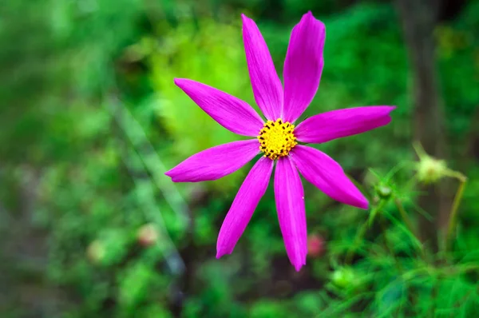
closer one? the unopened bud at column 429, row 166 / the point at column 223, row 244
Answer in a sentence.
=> Between the unopened bud at column 429, row 166 and the point at column 223, row 244, the one that comes first in depth is the point at column 223, row 244.
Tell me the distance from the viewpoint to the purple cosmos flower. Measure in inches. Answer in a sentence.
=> The camera is separated from the purple cosmos flower by 8.8 inches.
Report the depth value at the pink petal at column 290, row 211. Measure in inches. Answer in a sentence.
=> The distance between the camera and the pink petal at column 290, row 211 comes out to 8.2 inches.
